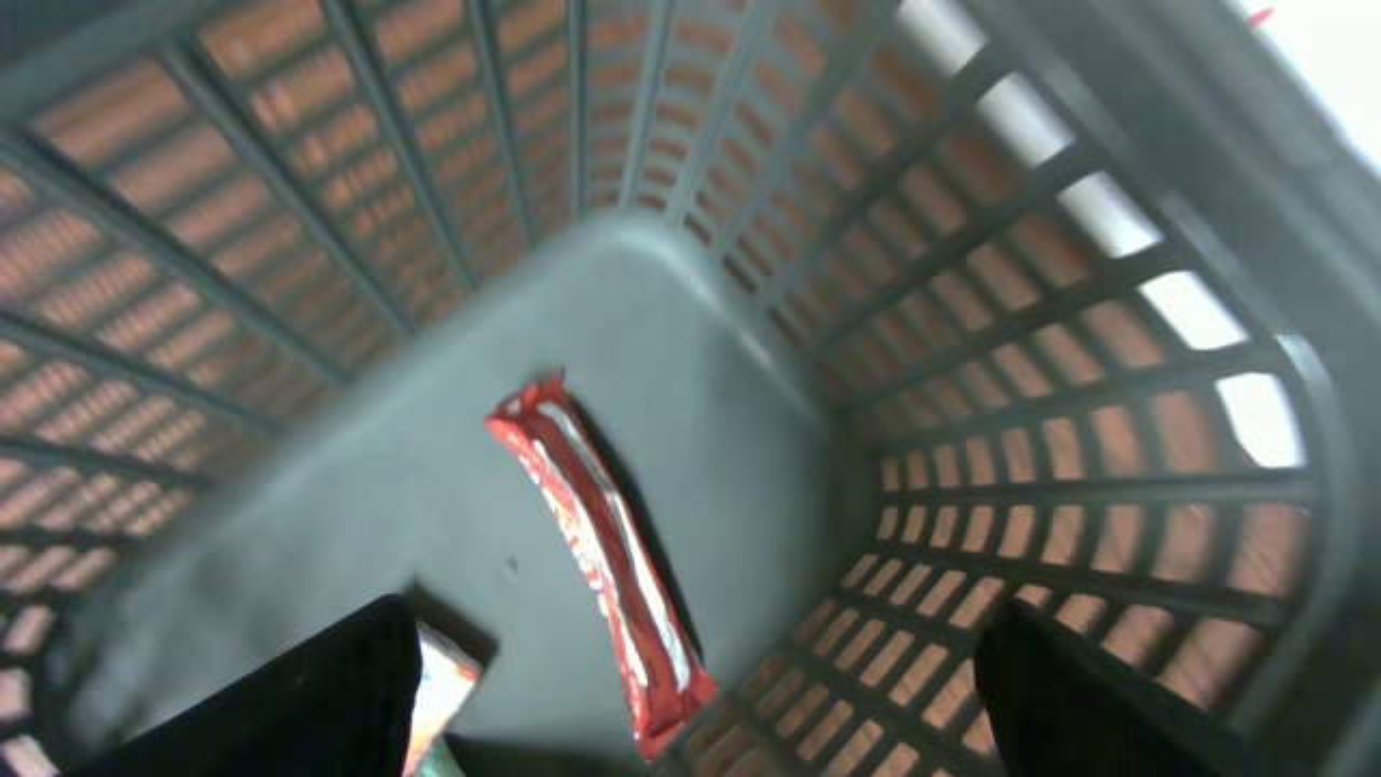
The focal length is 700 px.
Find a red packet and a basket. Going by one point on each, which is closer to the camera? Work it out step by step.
Red packet: at (534, 424), depth ≈ 34.8 cm
Basket: at (928, 251), depth ≈ 25.9 cm
Depths: 25.9 < 34.8
Answer: basket
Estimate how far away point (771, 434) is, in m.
0.382
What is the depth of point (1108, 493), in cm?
24.6
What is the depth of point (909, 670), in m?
0.265
